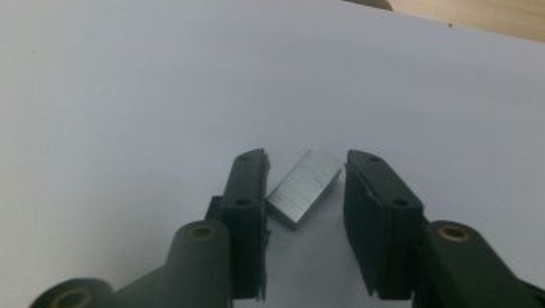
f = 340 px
The spot at pixel <106, 231> is how far from the camera, in metres? Roughly is fine.
0.11 m

Based on this photo, what's the distance between the spot at pixel <43, 140> and the spot at pixel <288, 49>, in metres? Roughly is fine.
0.10 m

Tell me how far into the scene the spot at pixel <261, 62> sits, measured from the camera. Measure in metres. Roughly is fine.
0.14 m

Estimate depth: the spot at pixel <129, 145>. Measure in metres. Roughly is fine.
0.12 m

is the spot at pixel <250, 288> behind the spot at pixel <146, 197> depth-wise
no

Find the depth of the spot at pixel <43, 140>. Measure in metres. Roughly is fine.
0.12 m

I need to know if the spot at pixel <288, 49> is closer than 0.2 m to the camera.
yes

How far is it from the spot at pixel <146, 197> over to the spot at pixel <250, 288>, in metres? Roughly is fine.
0.06 m

